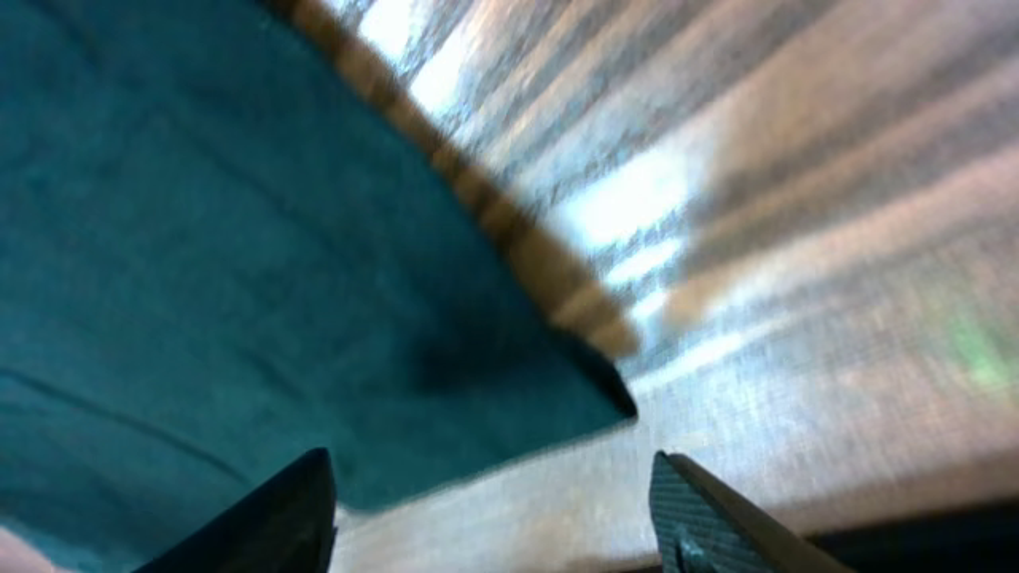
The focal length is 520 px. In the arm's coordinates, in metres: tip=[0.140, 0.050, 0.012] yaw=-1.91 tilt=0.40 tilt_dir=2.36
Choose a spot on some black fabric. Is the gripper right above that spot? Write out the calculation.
Black fabric: pixel (266, 307)
Going straight down, the gripper lands at: (525, 364)
Offset right in the picture ~ -0.059 m
Offset up in the picture ~ 0.007 m
Picture right, in the arm's axes = (cos(yaw), sin(yaw)) = (cos(-1.91), sin(-1.91)) = (-0.333, -0.943)
Picture up, in the arm's axes = (-sin(yaw), cos(yaw)) = (0.943, -0.333)
Move = offset right * picture right + offset up * picture up = -0.059 * (-0.333, -0.943) + 0.007 * (0.943, -0.333) = (0.026, 0.053) m
New position = tip + move = (0.140, 0.050) + (0.026, 0.053) = (0.166, 0.103) m
Length of the move = sqrt(0.026**2 + 0.053**2) = 0.059 m
Lined up (within 0.02 m)? 0.059 >= 0.02, so no
